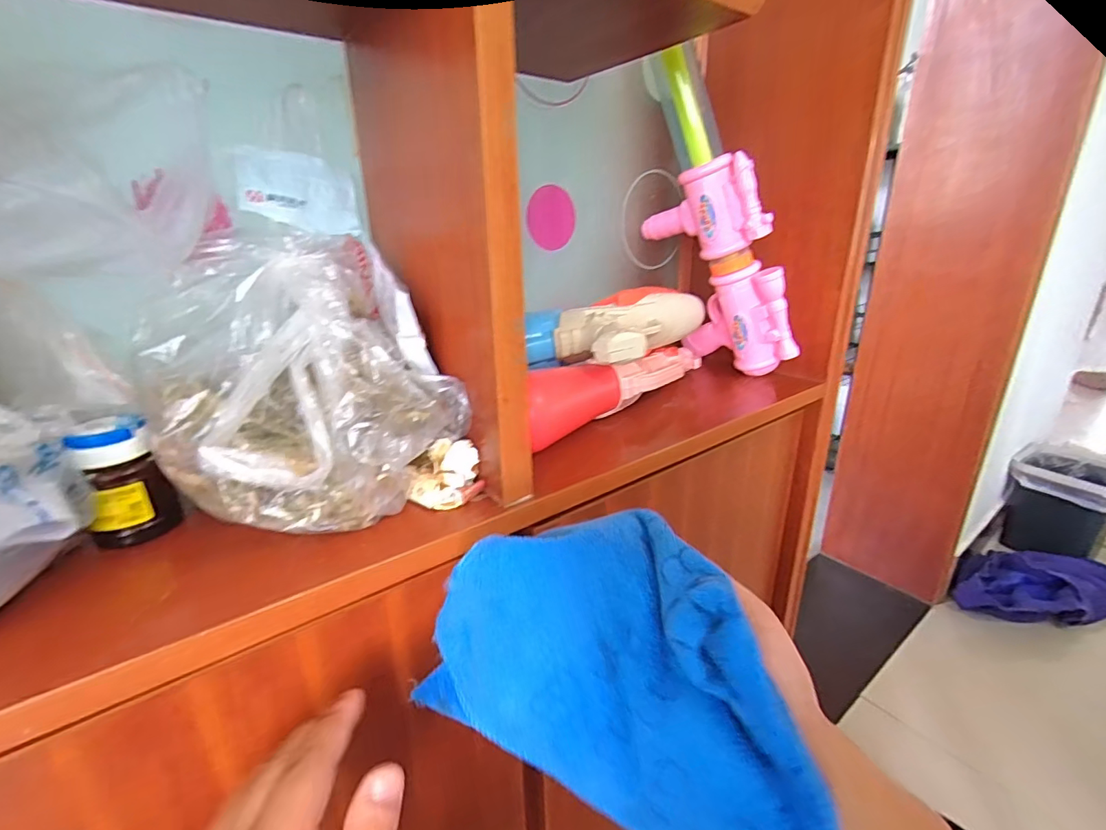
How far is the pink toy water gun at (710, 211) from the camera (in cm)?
55.5
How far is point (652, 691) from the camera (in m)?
0.209
